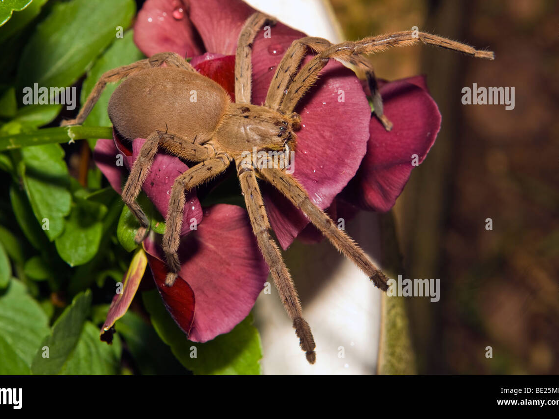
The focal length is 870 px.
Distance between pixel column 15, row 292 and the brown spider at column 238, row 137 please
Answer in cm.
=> 4.9cm
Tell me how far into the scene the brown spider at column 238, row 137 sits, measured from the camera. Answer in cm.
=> 16.2cm
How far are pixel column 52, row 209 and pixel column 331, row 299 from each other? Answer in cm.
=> 5.2cm
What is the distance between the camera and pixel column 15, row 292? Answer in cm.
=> 15.8cm
